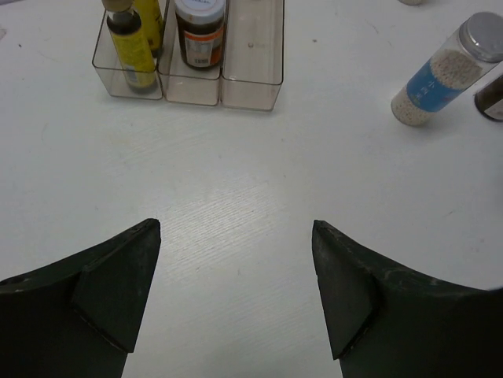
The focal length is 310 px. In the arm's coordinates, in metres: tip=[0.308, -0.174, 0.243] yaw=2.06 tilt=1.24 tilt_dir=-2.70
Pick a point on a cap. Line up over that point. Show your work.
Cap: at (198, 12)
Going straight down, the gripper lands at: (219, 273)
Gap right in the picture ≈ -0.036 m
Gap up in the picture ≈ 0.288 m
Picture right, in the arm's axes = (cos(yaw), sin(yaw)) = (cos(2.06), sin(2.06)) = (-0.470, 0.883)
Picture up, in the arm's axes = (-sin(yaw), cos(yaw)) = (-0.883, -0.470)
Move = gap right × picture right + gap up × picture up = -0.036 × (-0.470, 0.883) + 0.288 × (-0.883, -0.470) = (-0.237, -0.167) m
New position = tip + move = (0.308, -0.174) + (-0.237, -0.167) = (0.071, -0.341) m
Distance to move = √((-0.237)² + (-0.167)²) = 0.290 m
Lined up before moving (within 0.02 m)? 0.290 ≥ 0.02, so no
